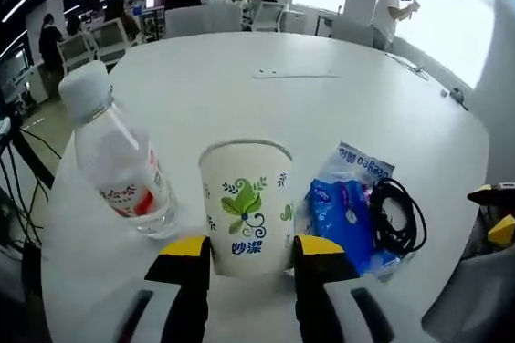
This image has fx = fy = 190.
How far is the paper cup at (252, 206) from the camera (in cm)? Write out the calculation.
Physical span ≈ 5.2 cm
Edges: (205, 209), (292, 205)
Apparent span = √((292 − 205)² + (209 − 205)²) = 87 px
Distance = focal length × physical span ÷ apparent span = 190 × 5.2 ÷ 87 = 11.4 cm
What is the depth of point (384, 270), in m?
0.128
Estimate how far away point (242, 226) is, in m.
0.096
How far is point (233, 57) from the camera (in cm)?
55.4
